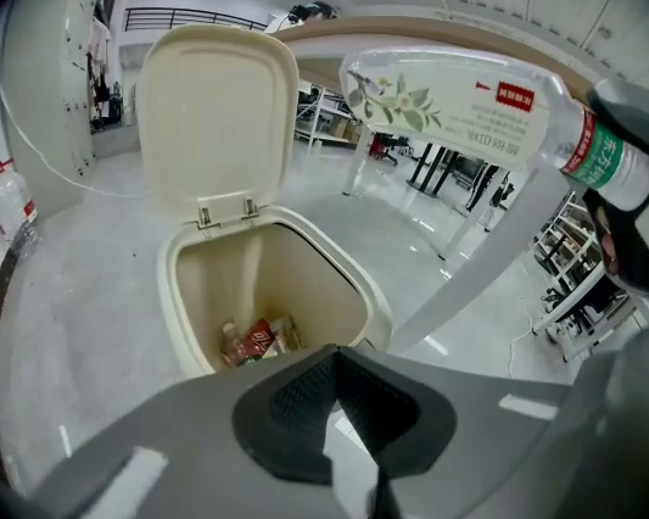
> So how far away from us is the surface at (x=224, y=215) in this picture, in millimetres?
Around 241 mm.
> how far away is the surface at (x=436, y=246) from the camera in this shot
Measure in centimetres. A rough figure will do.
The depth is 121 cm.
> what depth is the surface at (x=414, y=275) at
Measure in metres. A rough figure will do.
Its depth is about 0.90 m.
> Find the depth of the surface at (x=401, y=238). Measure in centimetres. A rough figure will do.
It's roughly 116 cm from the lens.
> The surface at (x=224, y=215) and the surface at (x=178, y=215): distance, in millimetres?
My estimate is 62 mm.
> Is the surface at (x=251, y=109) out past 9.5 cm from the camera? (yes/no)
Yes
